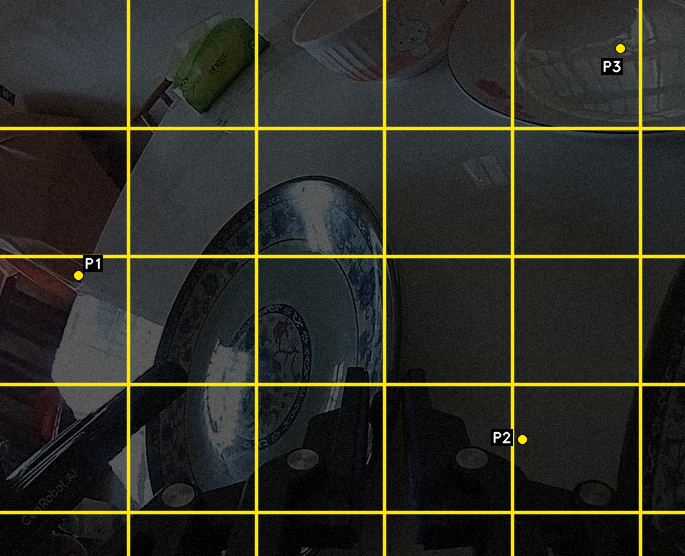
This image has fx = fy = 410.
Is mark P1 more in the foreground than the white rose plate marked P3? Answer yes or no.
no
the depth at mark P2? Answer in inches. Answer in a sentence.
The camera sees mark P2 at a depth of 4.4 inches.
